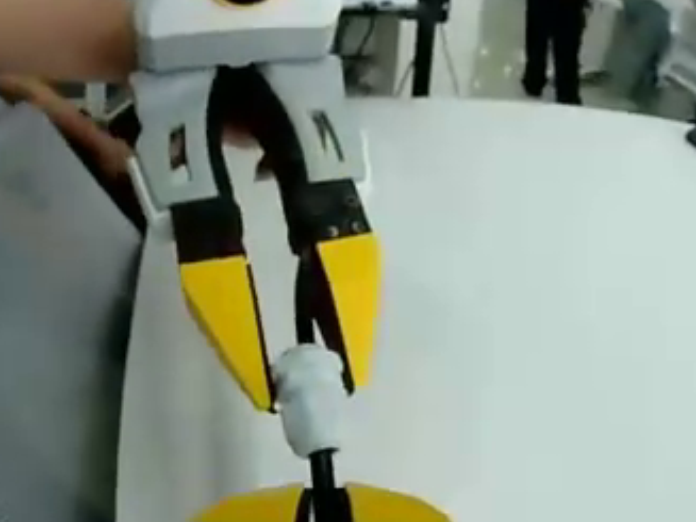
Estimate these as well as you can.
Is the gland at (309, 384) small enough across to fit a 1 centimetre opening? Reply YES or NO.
NO
